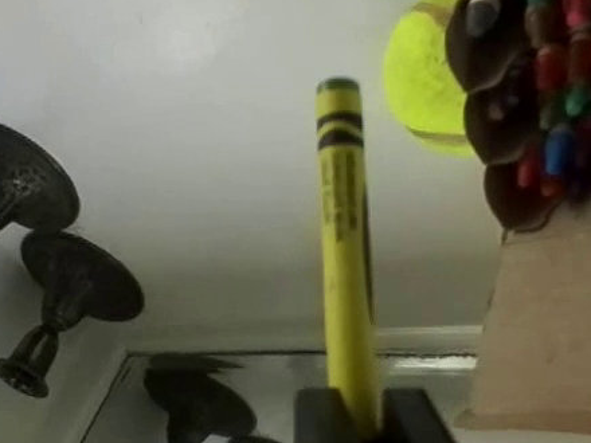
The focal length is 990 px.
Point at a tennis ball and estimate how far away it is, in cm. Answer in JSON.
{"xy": [426, 73], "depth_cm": 34.1}
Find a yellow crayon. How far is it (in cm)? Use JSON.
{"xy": [347, 249], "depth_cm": 17.3}
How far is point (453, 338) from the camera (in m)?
0.531
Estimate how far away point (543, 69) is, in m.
0.261
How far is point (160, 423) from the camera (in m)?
0.752
